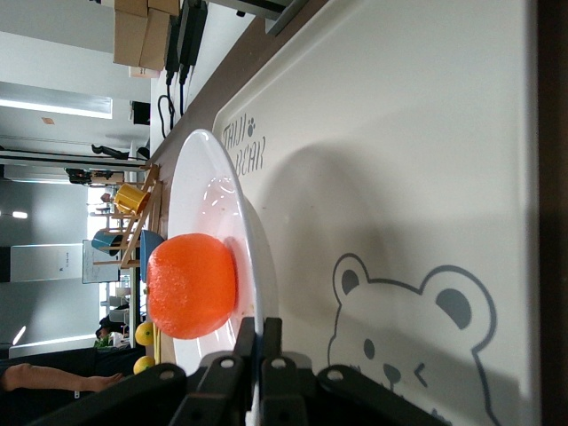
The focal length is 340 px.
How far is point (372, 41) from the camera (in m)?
0.19
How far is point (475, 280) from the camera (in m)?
0.13
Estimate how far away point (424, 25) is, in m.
0.16
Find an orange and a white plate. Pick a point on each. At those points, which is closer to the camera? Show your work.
Orange: pixel (190, 272), depth ≈ 21.6 cm
White plate: pixel (208, 201), depth ≈ 26.6 cm
Depths: 21.6 < 26.6
Closer: orange
